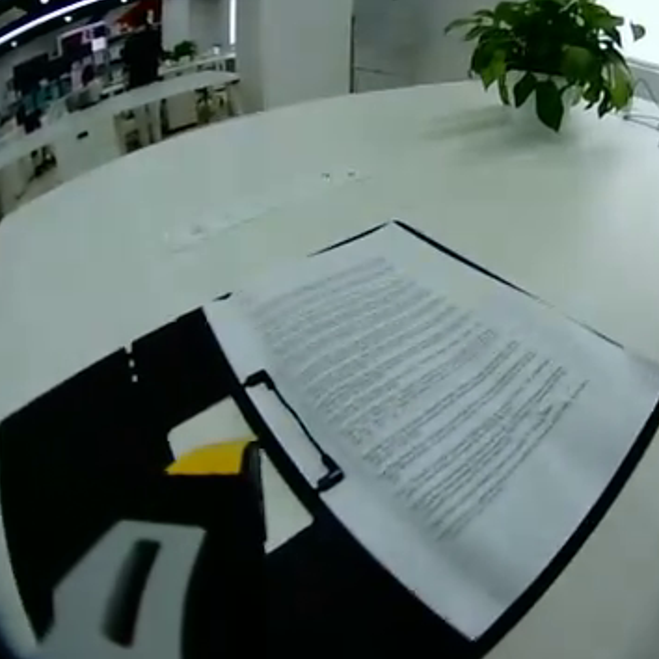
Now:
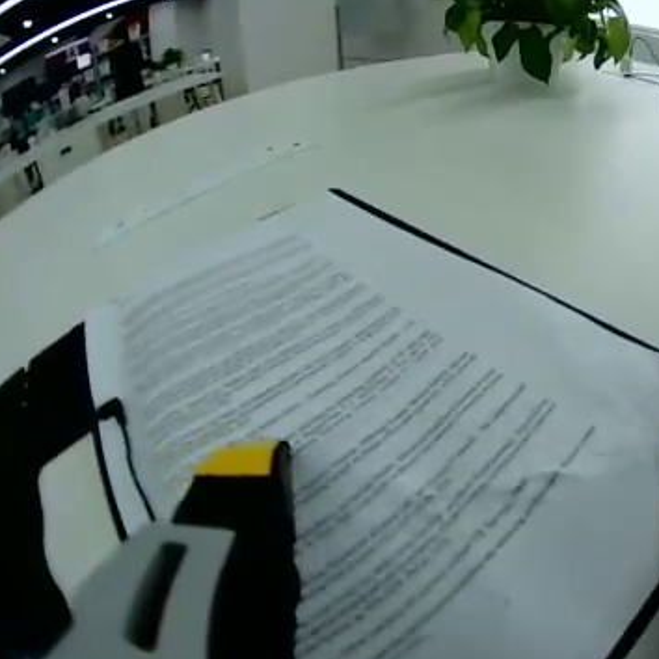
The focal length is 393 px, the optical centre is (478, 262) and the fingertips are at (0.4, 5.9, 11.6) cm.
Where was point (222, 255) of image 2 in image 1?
[325, 269]
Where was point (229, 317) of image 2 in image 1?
[351, 314]
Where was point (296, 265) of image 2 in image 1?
[390, 281]
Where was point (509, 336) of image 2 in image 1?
[537, 335]
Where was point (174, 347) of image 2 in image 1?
[312, 333]
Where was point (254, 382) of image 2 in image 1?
[382, 354]
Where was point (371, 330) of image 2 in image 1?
[453, 327]
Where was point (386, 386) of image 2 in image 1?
[469, 359]
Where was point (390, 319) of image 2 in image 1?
[463, 320]
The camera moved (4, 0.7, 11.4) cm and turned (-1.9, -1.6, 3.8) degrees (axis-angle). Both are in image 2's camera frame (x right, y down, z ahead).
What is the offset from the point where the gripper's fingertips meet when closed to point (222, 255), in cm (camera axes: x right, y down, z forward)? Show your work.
Same point in image 1: (325, 269)
Lens distortion: too large to triangulate
Depth ≈ 21.4 cm
Right of the camera ≈ -16.5 cm
Down from the camera ≈ -0.4 cm
Offset = (right, down, depth) - fingertips = (-16.5, -0.4, 21.4) - (0.4, 5.9, 11.6) = (-16.9, -6.3, 9.8) cm
Between the fingers? no
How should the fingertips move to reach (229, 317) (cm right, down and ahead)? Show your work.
Same point in image 1: (351, 314)
Lens distortion: too large to triangulate
Depth ≈ 17.0 cm
Right of the camera ≈ -12.7 cm
Down from the camera ≈ 2.8 cm
Offset = (right, down, depth) - fingertips = (-12.7, 2.8, 17.0) - (0.4, 5.9, 11.6) = (-13.1, -3.1, 5.4) cm
Between the fingers? no
